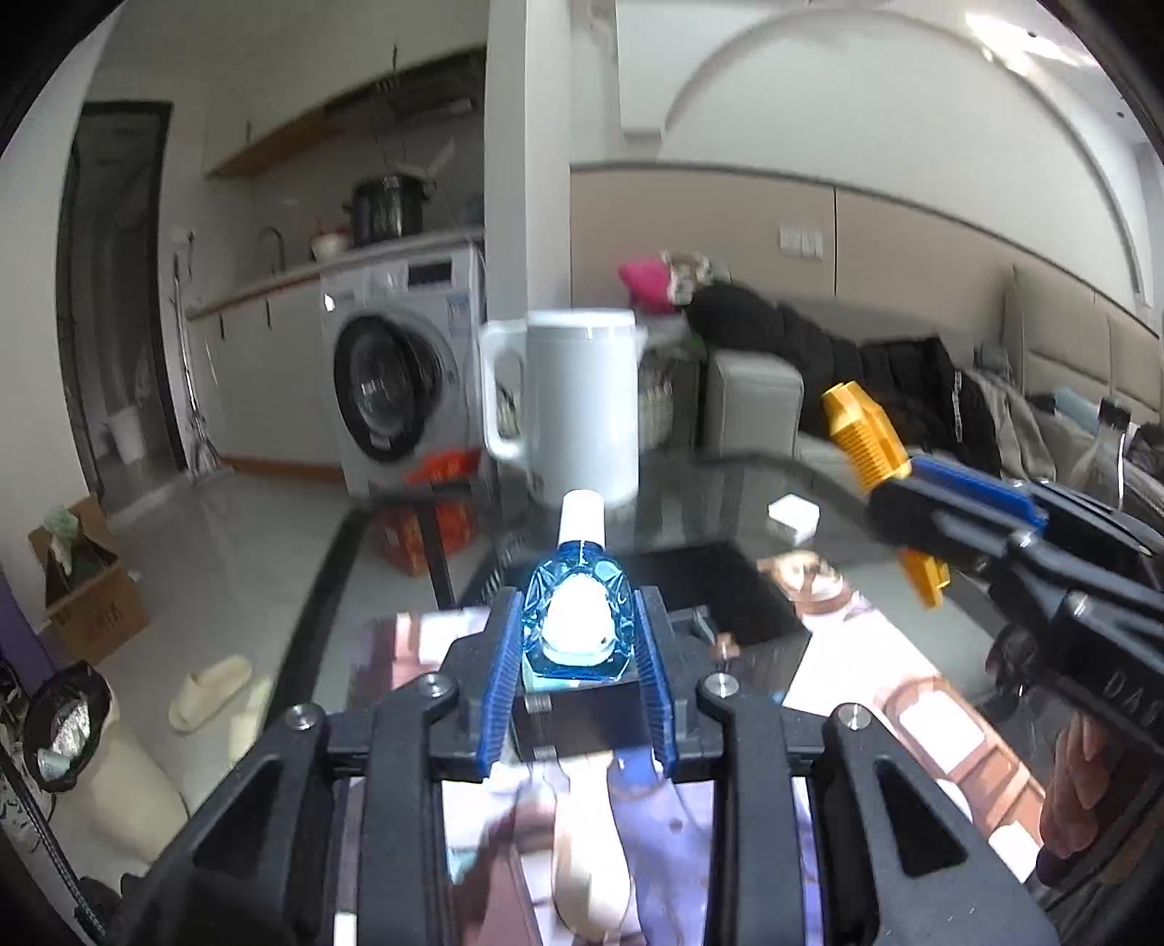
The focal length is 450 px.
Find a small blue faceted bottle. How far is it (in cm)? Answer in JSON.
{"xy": [580, 609], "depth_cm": 11.2}
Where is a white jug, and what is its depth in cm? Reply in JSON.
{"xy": [580, 356], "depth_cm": 46.8}
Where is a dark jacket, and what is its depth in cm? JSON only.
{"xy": [935, 408], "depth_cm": 94.2}
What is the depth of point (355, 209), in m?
1.17
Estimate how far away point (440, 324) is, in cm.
119.7
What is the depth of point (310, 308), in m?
1.36
